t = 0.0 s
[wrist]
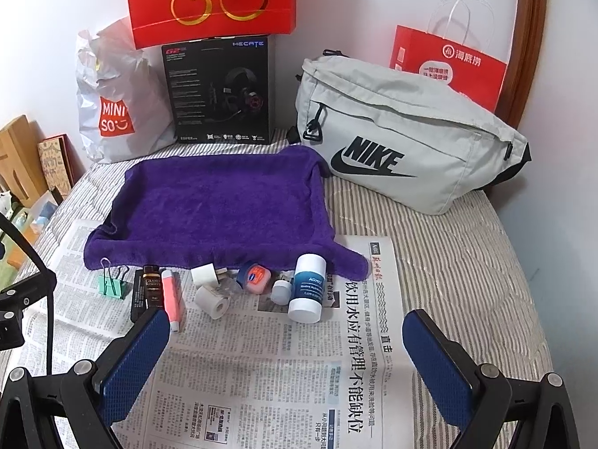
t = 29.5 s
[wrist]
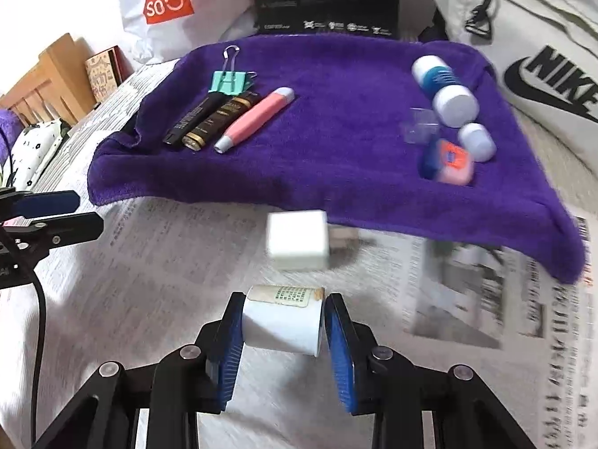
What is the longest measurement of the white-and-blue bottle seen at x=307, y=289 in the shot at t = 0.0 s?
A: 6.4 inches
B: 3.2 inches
B
